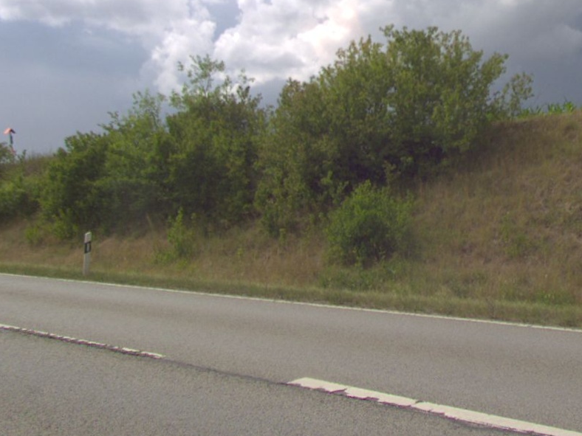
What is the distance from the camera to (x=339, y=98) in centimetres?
2047

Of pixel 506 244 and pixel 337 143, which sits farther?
pixel 337 143

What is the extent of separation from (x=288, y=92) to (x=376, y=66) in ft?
8.97

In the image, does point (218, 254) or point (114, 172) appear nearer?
point (218, 254)

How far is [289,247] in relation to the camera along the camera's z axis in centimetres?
1811

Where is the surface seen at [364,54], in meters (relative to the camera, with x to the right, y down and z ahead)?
(2.07, -4.41, 20.16)

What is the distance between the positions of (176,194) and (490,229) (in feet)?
37.1

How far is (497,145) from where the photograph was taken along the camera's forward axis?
17818 mm

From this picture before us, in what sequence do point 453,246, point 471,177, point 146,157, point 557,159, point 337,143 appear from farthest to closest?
1. point 146,157
2. point 337,143
3. point 471,177
4. point 557,159
5. point 453,246

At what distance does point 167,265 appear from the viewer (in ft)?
64.0

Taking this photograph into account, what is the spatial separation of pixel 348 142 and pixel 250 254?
3934 mm

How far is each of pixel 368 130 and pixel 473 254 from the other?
528cm

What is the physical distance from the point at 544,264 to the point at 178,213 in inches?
489

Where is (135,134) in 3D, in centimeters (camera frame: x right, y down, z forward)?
(-623, -329, 3037)

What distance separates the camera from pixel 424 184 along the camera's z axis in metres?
17.9

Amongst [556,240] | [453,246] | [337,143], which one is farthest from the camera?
[337,143]

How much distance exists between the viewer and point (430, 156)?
60.1 feet

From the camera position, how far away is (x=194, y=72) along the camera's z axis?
26.6 metres

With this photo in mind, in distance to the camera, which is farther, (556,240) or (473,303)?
(556,240)

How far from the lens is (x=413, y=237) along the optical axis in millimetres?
15647

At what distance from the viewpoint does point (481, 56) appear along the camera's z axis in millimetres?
18531

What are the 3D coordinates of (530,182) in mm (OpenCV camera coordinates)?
(5289, -754, 15821)

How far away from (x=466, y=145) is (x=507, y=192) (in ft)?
5.44
